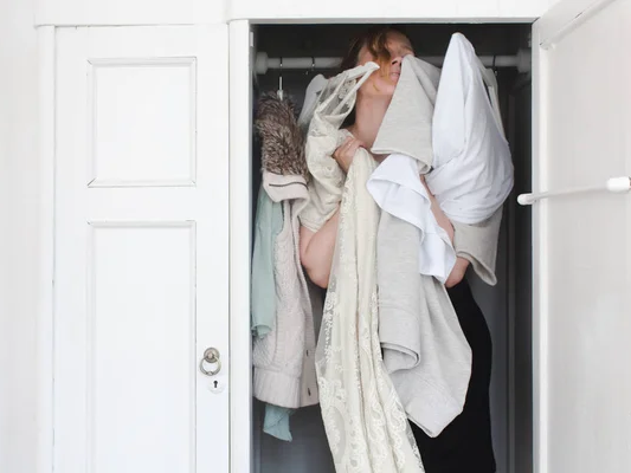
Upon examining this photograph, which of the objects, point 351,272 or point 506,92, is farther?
point 506,92

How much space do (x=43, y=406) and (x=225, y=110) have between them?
0.78m

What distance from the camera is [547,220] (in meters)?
1.58

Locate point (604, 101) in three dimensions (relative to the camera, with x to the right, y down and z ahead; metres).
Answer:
(0.50, -0.23, 1.28)

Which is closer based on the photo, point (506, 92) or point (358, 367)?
point (358, 367)

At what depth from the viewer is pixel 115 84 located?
5.48 feet

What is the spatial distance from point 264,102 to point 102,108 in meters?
0.42

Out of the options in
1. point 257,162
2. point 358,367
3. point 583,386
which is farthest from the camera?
point 257,162

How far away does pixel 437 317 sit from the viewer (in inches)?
66.0

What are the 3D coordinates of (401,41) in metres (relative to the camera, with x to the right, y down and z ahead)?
(0.22, -0.50, 1.91)

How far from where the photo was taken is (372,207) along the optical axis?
1.70 meters

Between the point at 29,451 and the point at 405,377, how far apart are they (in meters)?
0.87

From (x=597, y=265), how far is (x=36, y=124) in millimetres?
1232

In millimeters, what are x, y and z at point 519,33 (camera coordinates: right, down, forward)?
(607, -606, 2209)

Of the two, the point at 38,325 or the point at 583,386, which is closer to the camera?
the point at 583,386

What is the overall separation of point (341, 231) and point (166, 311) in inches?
17.3

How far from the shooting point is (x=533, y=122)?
1.66 m

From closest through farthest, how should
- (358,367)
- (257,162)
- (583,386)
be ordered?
1. (583,386)
2. (358,367)
3. (257,162)

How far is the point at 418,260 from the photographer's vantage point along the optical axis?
162cm

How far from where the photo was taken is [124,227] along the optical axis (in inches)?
65.7

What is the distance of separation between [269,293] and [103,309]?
0.39m

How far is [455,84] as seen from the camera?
1700mm

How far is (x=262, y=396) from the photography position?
182cm
